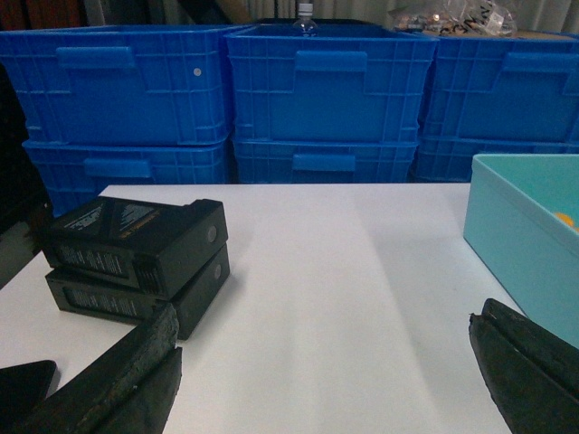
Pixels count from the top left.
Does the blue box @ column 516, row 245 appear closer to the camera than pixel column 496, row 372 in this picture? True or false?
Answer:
false
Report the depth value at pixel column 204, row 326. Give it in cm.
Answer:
31.2 centimeters, roughly.
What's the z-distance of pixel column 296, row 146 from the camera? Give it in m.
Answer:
That's 0.591 meters.
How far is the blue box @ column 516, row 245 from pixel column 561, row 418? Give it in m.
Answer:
Roughly 0.302 meters in a straight line.
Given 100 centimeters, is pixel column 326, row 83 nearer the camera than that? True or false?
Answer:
true
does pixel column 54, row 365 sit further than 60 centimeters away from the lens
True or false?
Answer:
false
